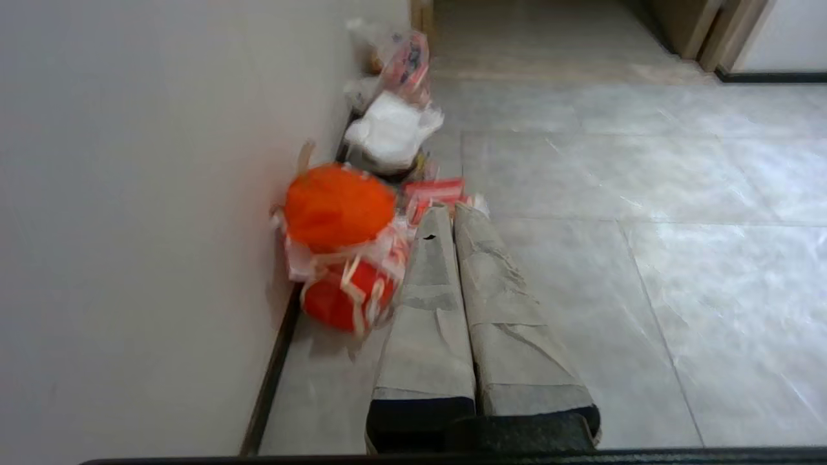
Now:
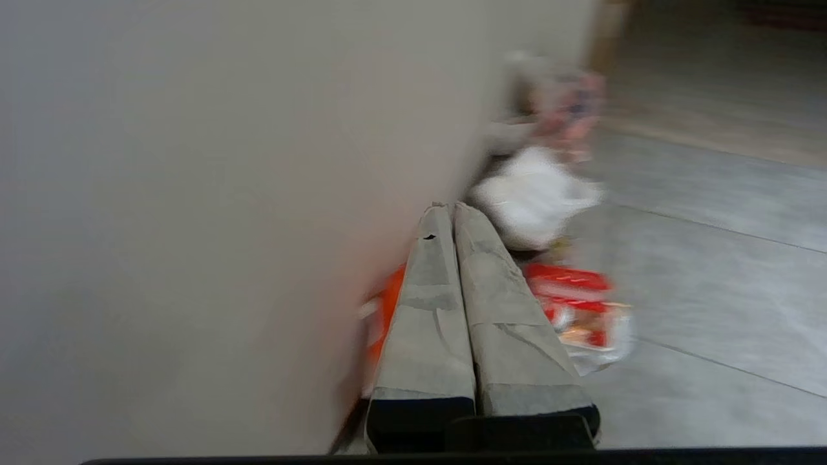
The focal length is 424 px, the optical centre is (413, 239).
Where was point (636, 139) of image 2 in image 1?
[468, 82]
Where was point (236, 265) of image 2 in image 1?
[170, 149]
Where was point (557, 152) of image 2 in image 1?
[403, 95]
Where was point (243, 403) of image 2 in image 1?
[197, 269]
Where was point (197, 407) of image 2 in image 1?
[165, 257]
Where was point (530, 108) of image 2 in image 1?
[376, 65]
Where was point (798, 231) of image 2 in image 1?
[588, 123]
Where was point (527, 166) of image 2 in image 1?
[384, 109]
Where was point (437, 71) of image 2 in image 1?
[286, 26]
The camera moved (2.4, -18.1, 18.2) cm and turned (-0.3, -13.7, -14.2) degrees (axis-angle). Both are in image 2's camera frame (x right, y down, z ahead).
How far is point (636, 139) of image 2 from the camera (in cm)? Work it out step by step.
Same point in image 1: (468, 82)
Lens distortion: small
Without the rotation = (468, 82) rotated by (0.3, 13.7, 14.2) degrees = (617, 101)
Disparity in y = 101 - 139 = -38 px
Pixels from centre = 101 - 239 = -138 px
Depth = (focal length * move down - pixels from centre * move ahead) / disparity = (424 * (-18.1) - (-138) * 18.2) / (-38) = (-7674.4 - (-2511.6)) / (-38) = -5162.8 / (-38) = 135.9 cm
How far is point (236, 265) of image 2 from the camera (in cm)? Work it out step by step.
Same point in image 1: (170, 149)
Lens distortion: small
Without the rotation = (170, 149) rotated by (0.3, 13.7, 14.2) degrees = (315, 115)
Disparity in y = 115 - 265 = -150 px
Pixels from centre = 115 - 239 = -124 px
Depth = (focal length * move down - pixels from centre * move ahead) / disparity = (424 * (-18.1) - (-124) * 18.2) / (-150) = (-7674.4 - (-2256.8)) / (-150) = -5417.6 / (-150) = 36.1 cm
